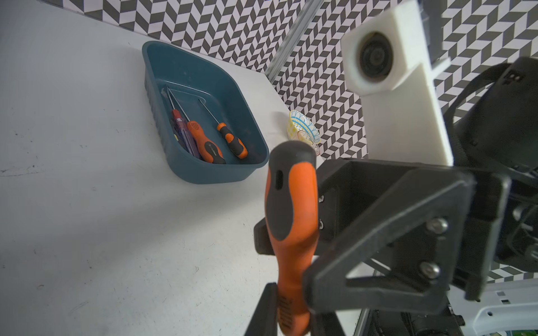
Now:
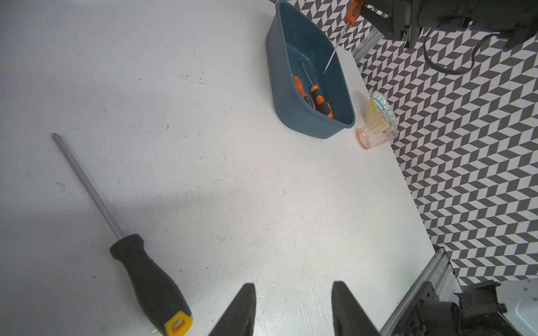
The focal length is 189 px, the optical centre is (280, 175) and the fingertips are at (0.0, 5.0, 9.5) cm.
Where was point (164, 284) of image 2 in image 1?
out of view
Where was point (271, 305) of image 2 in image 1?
out of view
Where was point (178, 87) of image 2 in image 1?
out of view
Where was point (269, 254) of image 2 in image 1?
out of view
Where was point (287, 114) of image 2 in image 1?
[184, 172]
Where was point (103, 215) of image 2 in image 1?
out of view
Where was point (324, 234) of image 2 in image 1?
[259, 294]
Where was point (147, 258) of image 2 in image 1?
out of view
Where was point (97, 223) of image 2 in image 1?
out of view
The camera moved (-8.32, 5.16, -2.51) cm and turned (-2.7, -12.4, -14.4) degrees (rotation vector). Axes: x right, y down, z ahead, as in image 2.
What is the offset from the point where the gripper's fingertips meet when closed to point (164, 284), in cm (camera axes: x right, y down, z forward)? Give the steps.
Same point in image 1: out of view, so can't triangulate
Depth ≈ 15.2 cm
Right of the camera ≈ -9.4 cm
Down from the camera ≈ 8.2 cm
From the fingertips = (right, down, depth) − fingertips = (-9.4, 8.2, 15.2) − (0.0, 5.0, 9.5) = (-9.4, 3.2, 5.7) cm
Would closing now pinch that exact spot? no
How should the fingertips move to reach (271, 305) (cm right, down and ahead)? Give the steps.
Same point in image 1: out of view, so can't triangulate
Depth ≈ 21.9 cm
Right of the camera ≈ -1.1 cm
Down from the camera ≈ 14.0 cm
From the fingertips = (right, down, depth) − fingertips = (-1.1, 14.0, 21.9) − (0.0, 5.0, 9.5) = (-1.1, 9.0, 12.4) cm
Would closing now pinch that exact spot? no
